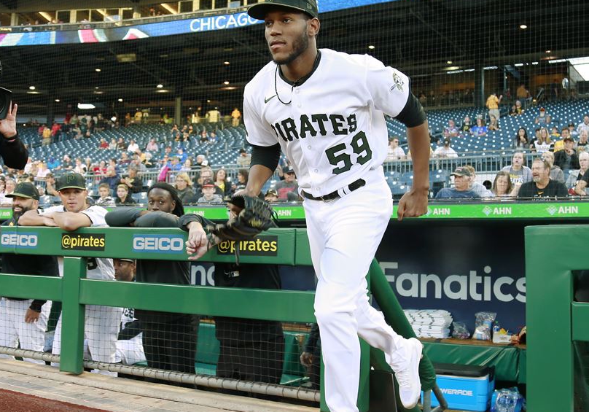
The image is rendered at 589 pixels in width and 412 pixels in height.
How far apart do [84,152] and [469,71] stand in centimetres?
1218

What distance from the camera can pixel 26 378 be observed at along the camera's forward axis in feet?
12.1

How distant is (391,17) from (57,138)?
12.8m

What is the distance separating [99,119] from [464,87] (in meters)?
13.7

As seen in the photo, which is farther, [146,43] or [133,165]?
[146,43]

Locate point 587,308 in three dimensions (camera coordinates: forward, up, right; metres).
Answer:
(2.36, -0.39, 1.12)

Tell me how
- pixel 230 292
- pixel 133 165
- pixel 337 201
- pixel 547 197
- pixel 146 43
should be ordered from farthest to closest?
pixel 146 43
pixel 133 165
pixel 547 197
pixel 230 292
pixel 337 201

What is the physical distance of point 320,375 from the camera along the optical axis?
301 centimetres

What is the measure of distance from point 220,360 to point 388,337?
4.25ft

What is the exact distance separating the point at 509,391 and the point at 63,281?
4.18m

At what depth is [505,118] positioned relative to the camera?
14.2m

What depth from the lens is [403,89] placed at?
2.41m

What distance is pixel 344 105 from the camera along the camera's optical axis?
7.69 ft

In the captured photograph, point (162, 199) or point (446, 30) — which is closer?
point (162, 199)

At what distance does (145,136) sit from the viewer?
20.8m

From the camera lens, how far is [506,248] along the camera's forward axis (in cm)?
706

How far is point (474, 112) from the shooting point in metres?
15.5

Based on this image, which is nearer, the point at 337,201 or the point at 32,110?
the point at 337,201

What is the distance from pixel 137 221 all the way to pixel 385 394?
1.83m

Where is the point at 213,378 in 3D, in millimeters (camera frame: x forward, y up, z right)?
(3291, -883, -411)

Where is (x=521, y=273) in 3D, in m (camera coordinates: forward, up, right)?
(6.89, -0.74, 2.52)

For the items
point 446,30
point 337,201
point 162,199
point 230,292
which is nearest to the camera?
point 337,201

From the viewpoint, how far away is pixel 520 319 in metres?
6.73
